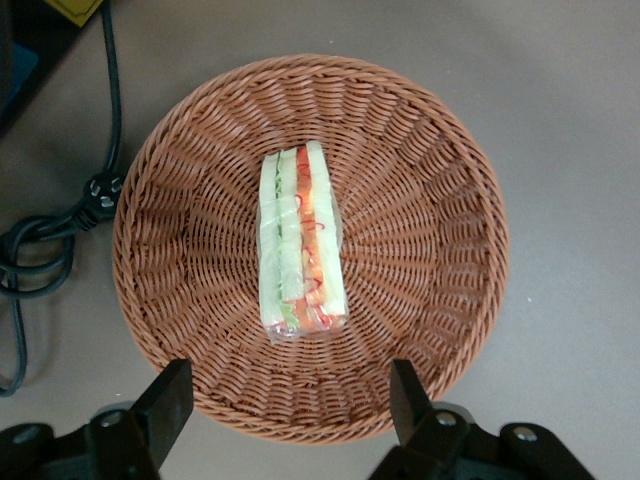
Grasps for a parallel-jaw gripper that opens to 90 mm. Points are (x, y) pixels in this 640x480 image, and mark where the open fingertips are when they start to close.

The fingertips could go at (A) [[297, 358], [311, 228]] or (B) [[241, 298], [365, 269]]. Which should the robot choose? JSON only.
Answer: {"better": "B", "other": "slips"}

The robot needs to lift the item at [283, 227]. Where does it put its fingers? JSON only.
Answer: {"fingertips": [[232, 273], [367, 258]]}

